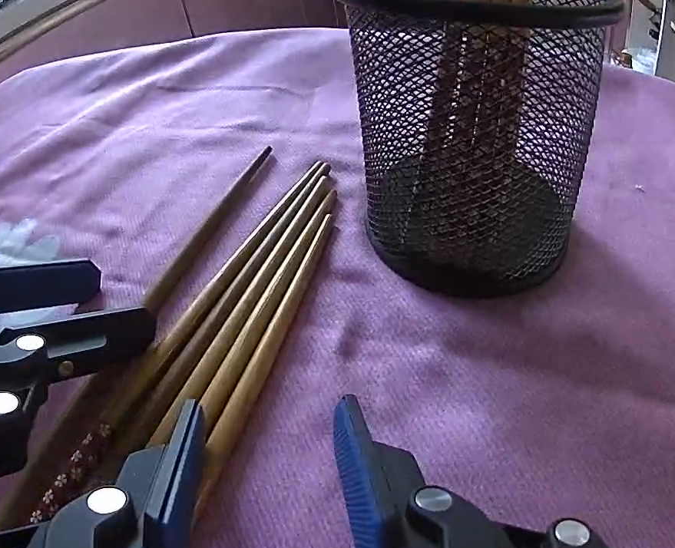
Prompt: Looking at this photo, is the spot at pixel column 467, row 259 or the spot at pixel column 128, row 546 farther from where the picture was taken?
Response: The spot at pixel column 467, row 259.

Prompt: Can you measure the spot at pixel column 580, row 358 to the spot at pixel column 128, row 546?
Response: Roughly 13.4cm.

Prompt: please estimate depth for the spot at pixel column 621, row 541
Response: Roughly 9.4cm.

